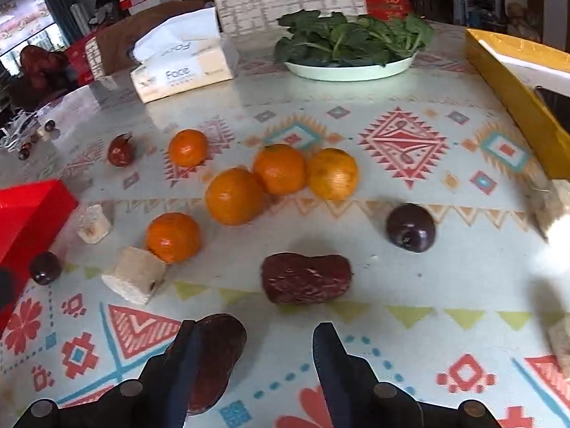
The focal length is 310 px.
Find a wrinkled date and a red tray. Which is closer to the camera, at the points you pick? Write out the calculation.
Wrinkled date: at (292, 277), depth ≈ 14.2 cm
Red tray: at (19, 240), depth ≈ 22.3 cm
Compare the depths: 14.2 < 22.3
Answer: wrinkled date
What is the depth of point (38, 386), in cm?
16.4
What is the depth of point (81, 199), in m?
0.29
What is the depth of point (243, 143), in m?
0.27
